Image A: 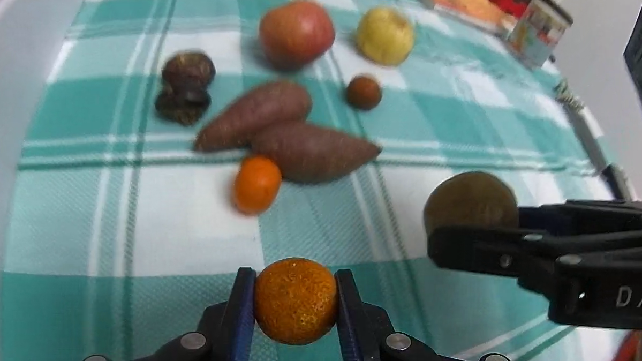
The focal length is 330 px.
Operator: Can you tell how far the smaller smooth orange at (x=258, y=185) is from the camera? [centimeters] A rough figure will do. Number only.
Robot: 18
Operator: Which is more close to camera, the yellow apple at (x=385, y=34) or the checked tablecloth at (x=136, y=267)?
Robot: checked tablecloth
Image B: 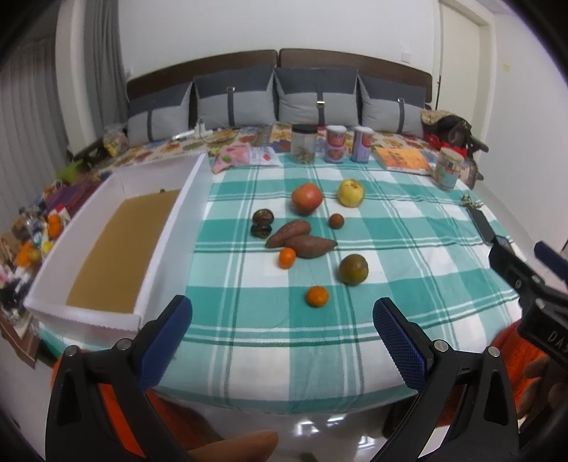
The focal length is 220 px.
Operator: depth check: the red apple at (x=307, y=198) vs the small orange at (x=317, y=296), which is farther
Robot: red apple
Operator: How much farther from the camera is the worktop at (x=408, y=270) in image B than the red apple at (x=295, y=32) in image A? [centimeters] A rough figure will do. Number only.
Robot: 10
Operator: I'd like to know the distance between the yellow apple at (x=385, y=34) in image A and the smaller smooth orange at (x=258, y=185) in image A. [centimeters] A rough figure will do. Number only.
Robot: 23
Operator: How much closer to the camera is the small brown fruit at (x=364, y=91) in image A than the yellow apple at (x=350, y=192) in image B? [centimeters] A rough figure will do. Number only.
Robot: 21
